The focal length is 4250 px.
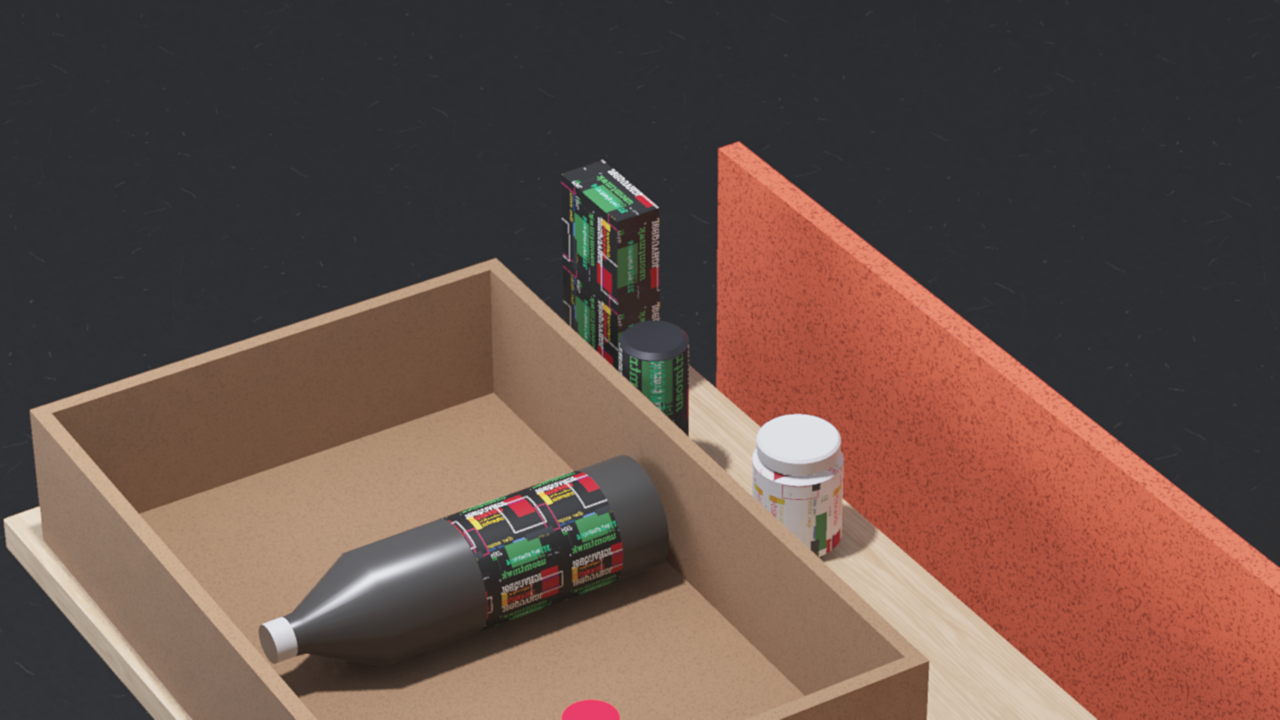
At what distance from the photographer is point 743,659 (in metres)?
3.10

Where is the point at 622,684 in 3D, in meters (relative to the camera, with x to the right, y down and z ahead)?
(-0.013, 0.235, 3.080)

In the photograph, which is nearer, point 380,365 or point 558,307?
point 380,365

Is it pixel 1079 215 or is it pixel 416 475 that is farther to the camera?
pixel 1079 215

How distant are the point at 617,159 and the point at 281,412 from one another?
171.6 centimetres

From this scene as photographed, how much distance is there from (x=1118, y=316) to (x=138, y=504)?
170.1cm

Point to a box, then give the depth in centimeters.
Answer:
(608, 257), 328.3 centimeters

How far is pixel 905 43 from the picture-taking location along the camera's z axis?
5180 millimetres

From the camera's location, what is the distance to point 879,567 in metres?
3.20

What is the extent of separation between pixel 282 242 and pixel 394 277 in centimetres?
15.0

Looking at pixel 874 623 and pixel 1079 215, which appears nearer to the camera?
pixel 874 623

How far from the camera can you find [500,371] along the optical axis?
3366mm

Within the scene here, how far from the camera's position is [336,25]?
205.59 inches

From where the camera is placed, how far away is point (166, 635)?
3046 millimetres

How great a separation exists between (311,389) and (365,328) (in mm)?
63

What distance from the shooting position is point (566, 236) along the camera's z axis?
131.35 inches

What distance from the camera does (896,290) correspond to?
3.32m

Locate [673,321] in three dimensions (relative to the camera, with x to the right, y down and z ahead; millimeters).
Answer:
(37, -42, 4673)
